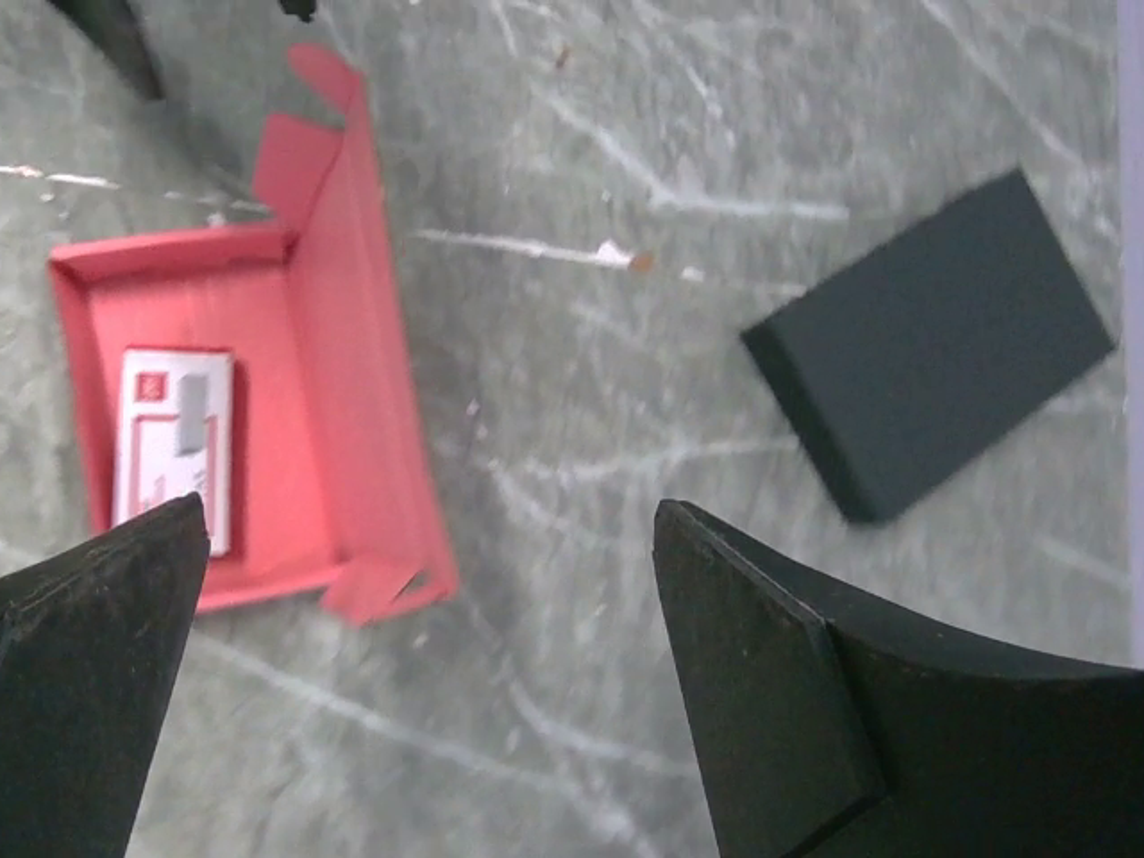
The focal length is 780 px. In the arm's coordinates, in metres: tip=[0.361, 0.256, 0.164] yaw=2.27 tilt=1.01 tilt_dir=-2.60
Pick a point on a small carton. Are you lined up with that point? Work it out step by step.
Small carton: pixel (179, 383)
Spot straight below the gripper: (362, 519)
Error right in the image: about -0.062 m
Error up in the image: about 0.047 m
Image right, in the arm's axes = (cos(yaw), sin(yaw)) = (cos(2.27), sin(2.27)) = (-0.644, 0.765)
Image up, in the arm's axes = (-sin(yaw), cos(yaw)) = (-0.765, -0.644)
Move = error right * image right + error up * image up = -0.062 * (-0.644, 0.765) + 0.047 * (-0.765, -0.644) = (0.004, -0.078) m
Target = tip + move = (0.361, 0.256) + (0.004, -0.078) = (0.365, 0.178) m
Distance to move = sqrt(0.004^2 + (-0.078)^2) = 0.078 m
Lined up (within 0.02 m)? 0.078 >= 0.02, so no
